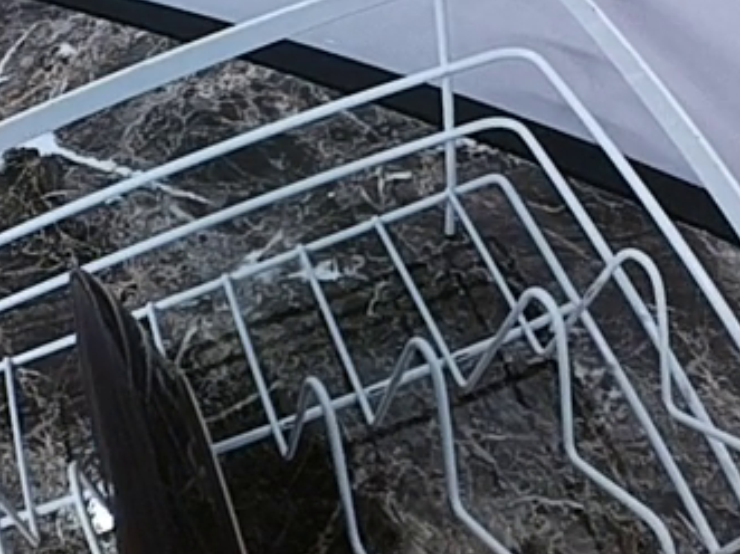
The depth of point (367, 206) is 313 mm.
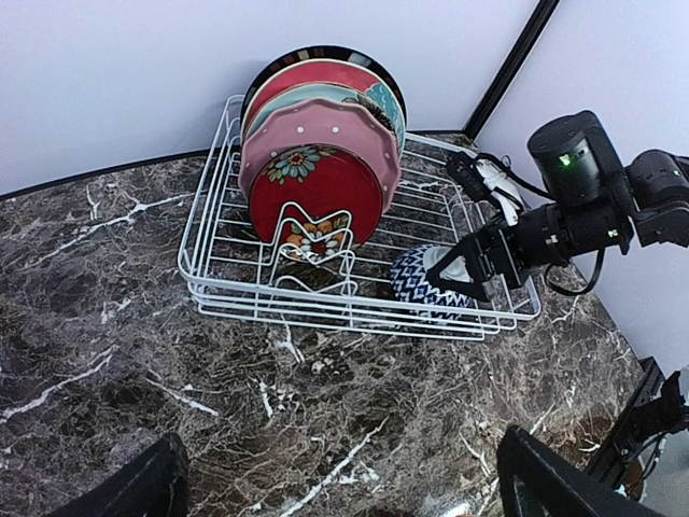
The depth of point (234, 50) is 455 mm.
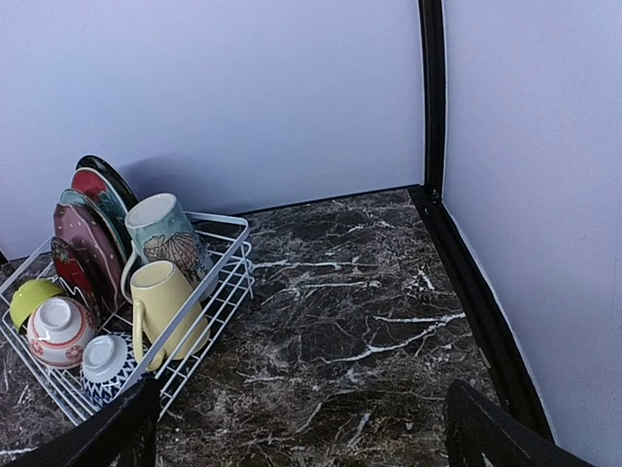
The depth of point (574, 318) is 242 mm.
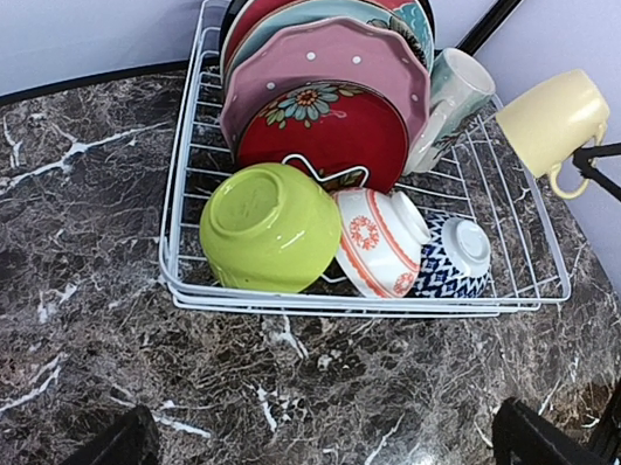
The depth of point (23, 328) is 263 mm.
